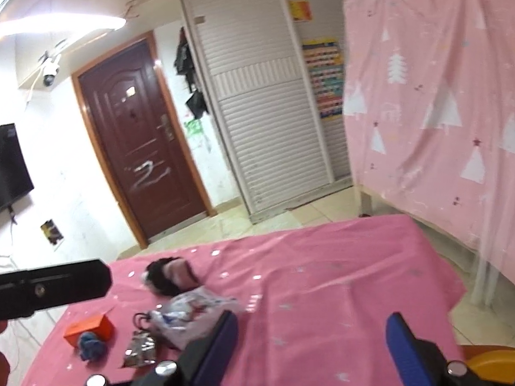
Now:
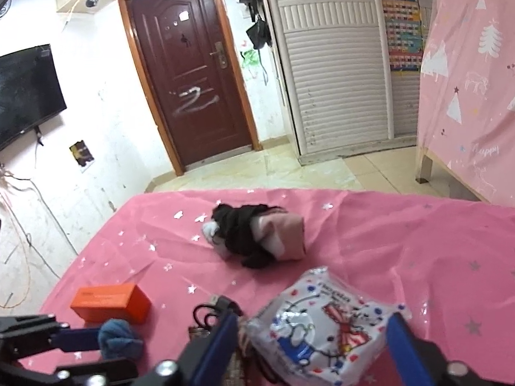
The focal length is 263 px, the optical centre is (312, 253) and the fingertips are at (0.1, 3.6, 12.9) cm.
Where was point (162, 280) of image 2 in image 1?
[121, 313]
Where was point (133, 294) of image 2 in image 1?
[103, 320]
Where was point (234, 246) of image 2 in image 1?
[157, 284]
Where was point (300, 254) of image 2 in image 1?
[192, 283]
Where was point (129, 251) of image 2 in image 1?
[100, 301]
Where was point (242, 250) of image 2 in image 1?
[160, 286]
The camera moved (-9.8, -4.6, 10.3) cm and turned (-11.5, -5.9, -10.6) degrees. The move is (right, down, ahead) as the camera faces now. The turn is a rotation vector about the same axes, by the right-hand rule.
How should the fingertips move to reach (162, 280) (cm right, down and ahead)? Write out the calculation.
Same point in image 1: (121, 313)
Lens distortion: too large to triangulate
Depth by eye: about 20.1 cm
Right of the camera: about -13.1 cm
Down from the camera: about 2.3 cm
Offset = (right, down, depth) - fingertips = (-13.1, 2.3, 20.1) - (0.1, 3.6, 12.9) = (-13.2, -1.3, 7.2) cm
Between the fingers? no
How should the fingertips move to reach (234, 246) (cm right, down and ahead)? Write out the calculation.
Same point in image 1: (157, 284)
Lens distortion: too large to triangulate
Depth by eye: about 18.4 cm
Right of the camera = (x - centre x) * depth / focal length = (234 - 312) * 18.4 / 263 = -5.5 cm
Down from the camera = (y - centre y) * depth / focal length = (246 - 253) * 18.4 / 263 = -0.5 cm
Offset = (right, down, depth) - fingertips = (-5.5, -0.5, 18.4) - (0.1, 3.6, 12.9) = (-5.6, -4.1, 5.5) cm
Between the fingers? no
